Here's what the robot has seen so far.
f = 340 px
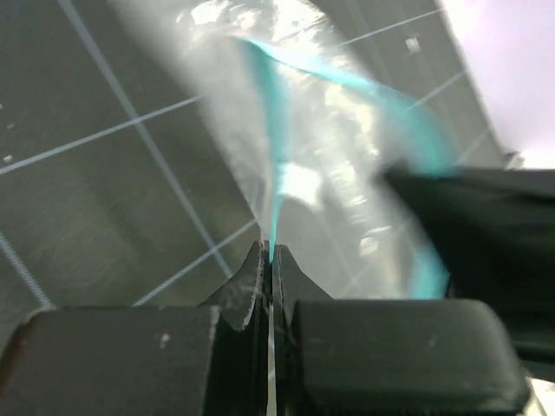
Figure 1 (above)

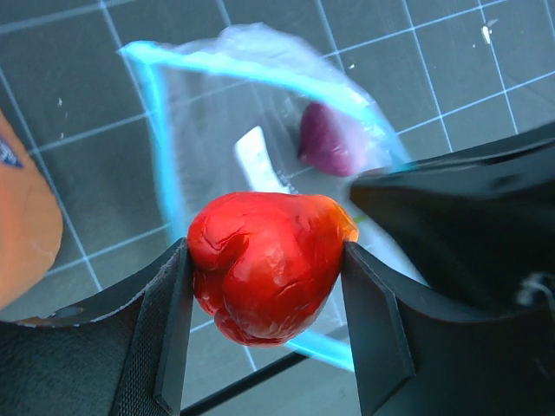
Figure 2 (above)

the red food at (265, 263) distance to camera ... 11 cm
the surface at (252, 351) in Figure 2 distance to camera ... 36 cm
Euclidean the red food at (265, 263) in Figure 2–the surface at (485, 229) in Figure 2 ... 7 cm
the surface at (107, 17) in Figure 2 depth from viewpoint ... 32 cm
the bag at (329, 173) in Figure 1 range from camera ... 35 cm
